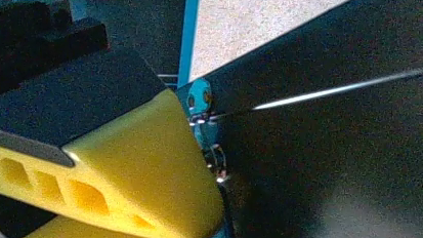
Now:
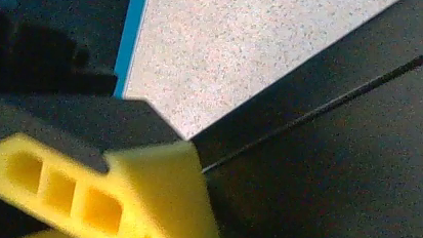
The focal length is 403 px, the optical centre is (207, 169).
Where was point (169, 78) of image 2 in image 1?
[233, 13]
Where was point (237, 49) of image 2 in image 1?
out of view
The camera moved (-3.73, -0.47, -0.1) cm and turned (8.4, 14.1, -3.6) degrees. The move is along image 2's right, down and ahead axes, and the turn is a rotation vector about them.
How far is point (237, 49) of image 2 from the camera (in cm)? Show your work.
Match in image 1: out of view, so can't triangulate
Estimated depth ≈ 42.2 cm
